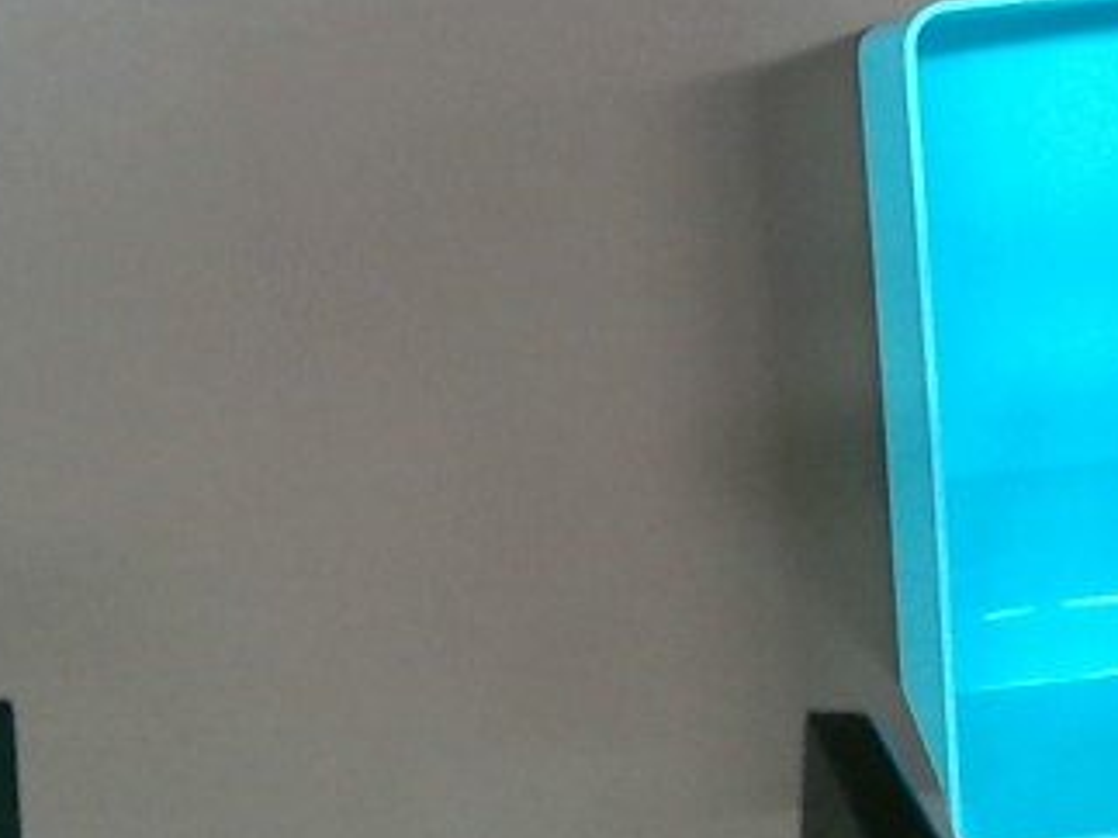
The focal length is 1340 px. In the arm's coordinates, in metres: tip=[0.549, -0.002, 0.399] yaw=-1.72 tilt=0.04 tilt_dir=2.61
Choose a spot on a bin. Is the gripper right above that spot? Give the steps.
Bin: pixel (891, 382)
Where the gripper would land: (487, 246)
Offset right in the image ~ 0.167 m
Offset up in the image ~ -0.057 m
Image right, in the arm's axes = (cos(yaw), sin(yaw)) = (cos(-1.72), sin(-1.72)) = (-0.149, -0.989)
Image up, in the arm's axes = (-sin(yaw), cos(yaw)) = (0.989, -0.149)
Move = offset right * image right + offset up * image up = 0.167 * (-0.149, -0.989) + (-0.057) * (0.989, -0.149) = (-0.081, -0.157) m
Goal = tip + move = (0.549, -0.002) + (-0.081, -0.157) = (0.468, -0.159) m
Length of the move = sqrt((-0.081)**2 + (-0.157)**2) = 0.177 m
Lined up (within 0.02 m)? 0.177 >= 0.02, so no
